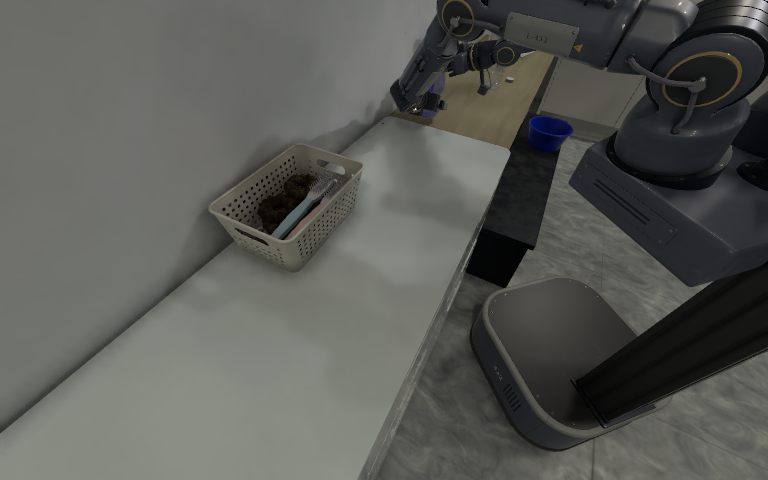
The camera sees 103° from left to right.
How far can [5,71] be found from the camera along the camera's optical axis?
284 millimetres

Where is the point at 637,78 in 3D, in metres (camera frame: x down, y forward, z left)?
(-1.061, 2.035, -1.665)

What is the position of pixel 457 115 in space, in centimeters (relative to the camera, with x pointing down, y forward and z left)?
(-42.4, 105.5, -25.0)

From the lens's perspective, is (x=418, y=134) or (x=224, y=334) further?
(x=418, y=134)

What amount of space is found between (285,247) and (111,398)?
0.294 m

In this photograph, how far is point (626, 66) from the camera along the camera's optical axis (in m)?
0.419

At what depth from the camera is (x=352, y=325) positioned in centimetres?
49.3

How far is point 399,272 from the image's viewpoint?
0.569m

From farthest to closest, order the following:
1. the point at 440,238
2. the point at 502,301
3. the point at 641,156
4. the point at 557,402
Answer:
the point at 502,301, the point at 557,402, the point at 440,238, the point at 641,156

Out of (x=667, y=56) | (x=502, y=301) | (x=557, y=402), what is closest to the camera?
(x=667, y=56)

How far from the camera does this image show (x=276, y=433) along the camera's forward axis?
388 mm

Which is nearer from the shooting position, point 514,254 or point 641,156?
point 641,156

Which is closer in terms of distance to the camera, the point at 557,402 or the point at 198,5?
the point at 198,5

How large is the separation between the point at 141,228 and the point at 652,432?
1.538m

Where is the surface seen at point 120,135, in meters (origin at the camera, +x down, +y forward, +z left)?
(-0.129, 0.381, 0.324)

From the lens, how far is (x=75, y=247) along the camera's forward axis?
0.383 meters

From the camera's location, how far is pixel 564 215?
1796 millimetres

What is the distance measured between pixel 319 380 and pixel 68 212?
0.368 m

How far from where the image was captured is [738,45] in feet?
1.117

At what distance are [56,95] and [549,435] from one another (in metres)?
1.192

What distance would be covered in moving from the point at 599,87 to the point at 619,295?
61.63 inches

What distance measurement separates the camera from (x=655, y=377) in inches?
26.32

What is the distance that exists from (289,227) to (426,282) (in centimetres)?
26.3
